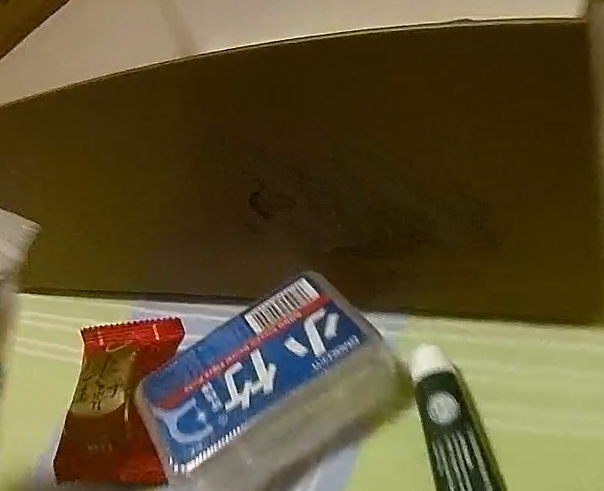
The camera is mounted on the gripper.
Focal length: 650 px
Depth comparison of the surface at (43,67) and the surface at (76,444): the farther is the surface at (43,67).
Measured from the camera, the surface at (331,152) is 0.21 m away.
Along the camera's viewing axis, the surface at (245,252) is 0.26 m out.
